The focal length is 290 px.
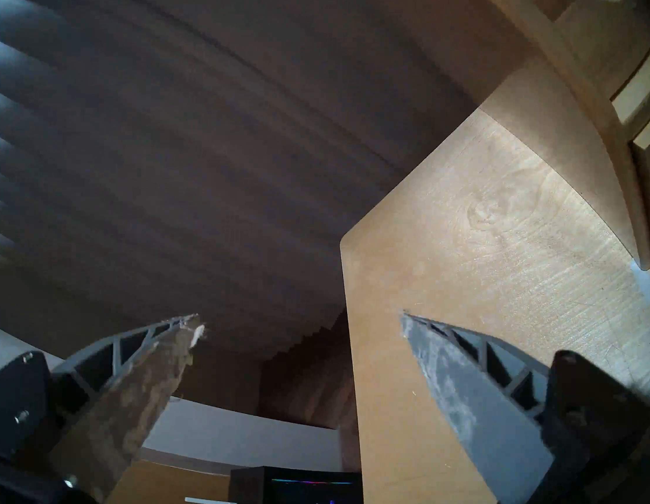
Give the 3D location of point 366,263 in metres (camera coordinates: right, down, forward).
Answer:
(0.079, 0.021, 0.531)

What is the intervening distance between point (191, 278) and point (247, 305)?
375 millimetres

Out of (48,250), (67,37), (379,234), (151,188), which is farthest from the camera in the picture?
(48,250)

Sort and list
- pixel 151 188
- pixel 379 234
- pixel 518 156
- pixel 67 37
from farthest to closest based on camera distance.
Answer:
1. pixel 151 188
2. pixel 67 37
3. pixel 379 234
4. pixel 518 156

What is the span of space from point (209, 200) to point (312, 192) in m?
0.430

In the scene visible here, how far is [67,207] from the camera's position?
115.0 cm

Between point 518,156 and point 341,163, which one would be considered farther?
point 341,163

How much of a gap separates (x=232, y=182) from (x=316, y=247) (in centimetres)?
48.1

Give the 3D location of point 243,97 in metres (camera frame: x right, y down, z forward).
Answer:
(-0.255, -0.489, 0.841)

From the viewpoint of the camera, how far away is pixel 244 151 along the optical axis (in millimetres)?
971

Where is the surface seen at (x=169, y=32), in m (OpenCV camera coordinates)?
(-0.457, -0.651, 0.698)

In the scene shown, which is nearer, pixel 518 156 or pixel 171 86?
pixel 518 156

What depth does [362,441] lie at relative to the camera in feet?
1.214

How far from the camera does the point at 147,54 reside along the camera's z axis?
736 mm

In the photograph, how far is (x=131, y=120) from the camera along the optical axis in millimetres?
878

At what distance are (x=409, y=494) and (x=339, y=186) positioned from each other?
947mm

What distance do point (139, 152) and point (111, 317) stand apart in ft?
4.972

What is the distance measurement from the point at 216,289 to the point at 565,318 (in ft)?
5.220

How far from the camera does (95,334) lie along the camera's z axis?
5.804ft

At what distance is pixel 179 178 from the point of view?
104.9 centimetres

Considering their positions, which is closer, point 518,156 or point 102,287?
point 518,156

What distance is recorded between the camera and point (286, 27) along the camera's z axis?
70.7cm

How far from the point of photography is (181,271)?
1.471 m
